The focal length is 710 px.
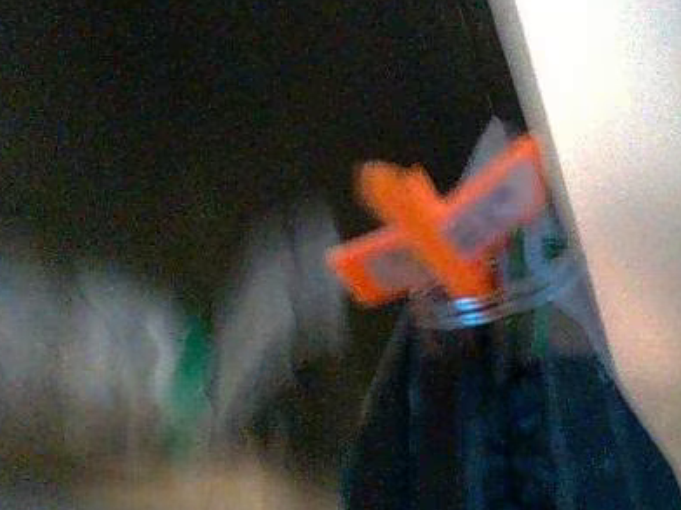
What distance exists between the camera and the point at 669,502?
7.0 centimetres

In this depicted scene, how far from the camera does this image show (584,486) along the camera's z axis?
0.230ft

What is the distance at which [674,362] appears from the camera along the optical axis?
30.45 inches

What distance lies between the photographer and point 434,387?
81 millimetres

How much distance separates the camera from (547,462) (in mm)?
77

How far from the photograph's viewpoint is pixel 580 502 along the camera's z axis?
2.73 inches

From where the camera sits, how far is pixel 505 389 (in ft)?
0.288

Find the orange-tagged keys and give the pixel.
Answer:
[448,242]

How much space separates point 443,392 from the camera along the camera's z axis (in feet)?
0.264
